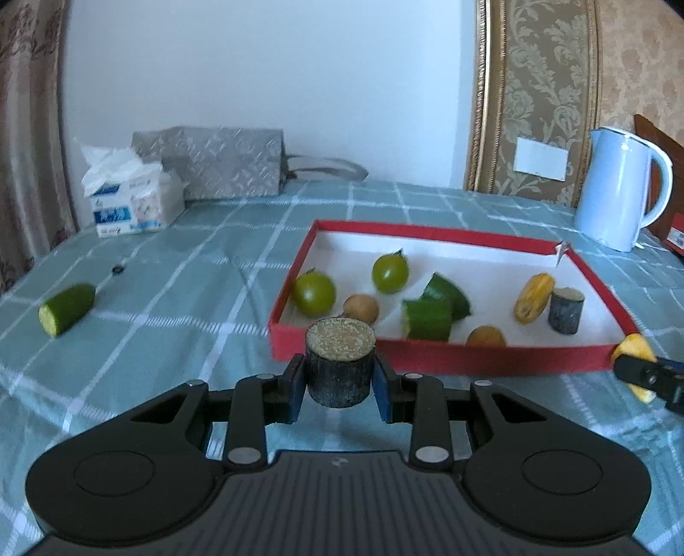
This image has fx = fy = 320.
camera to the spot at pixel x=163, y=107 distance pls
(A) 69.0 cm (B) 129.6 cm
(A) 69.0 cm
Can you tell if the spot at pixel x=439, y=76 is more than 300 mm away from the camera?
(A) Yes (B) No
(A) Yes
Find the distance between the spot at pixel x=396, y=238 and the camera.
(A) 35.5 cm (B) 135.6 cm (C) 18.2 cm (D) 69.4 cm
(A) 35.5 cm
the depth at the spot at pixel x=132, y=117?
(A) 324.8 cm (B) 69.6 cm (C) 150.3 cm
(B) 69.6 cm
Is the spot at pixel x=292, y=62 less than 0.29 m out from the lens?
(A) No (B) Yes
(A) No
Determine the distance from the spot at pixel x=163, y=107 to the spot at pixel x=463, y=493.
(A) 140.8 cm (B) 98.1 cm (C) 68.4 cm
(B) 98.1 cm
